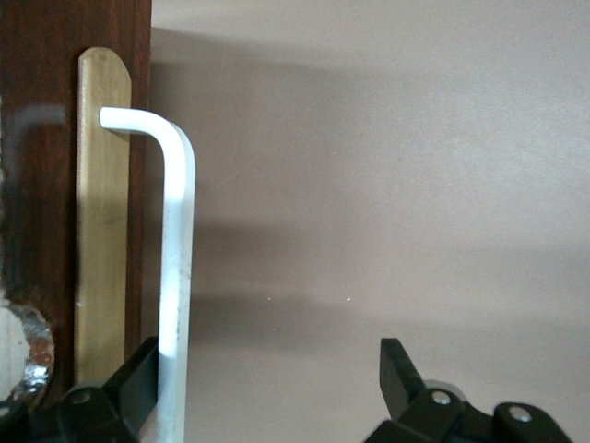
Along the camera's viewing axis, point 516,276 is 0.259 m out.
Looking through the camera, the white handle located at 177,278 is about 0.129 m away.
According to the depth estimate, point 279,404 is 0.287 m from the camera.
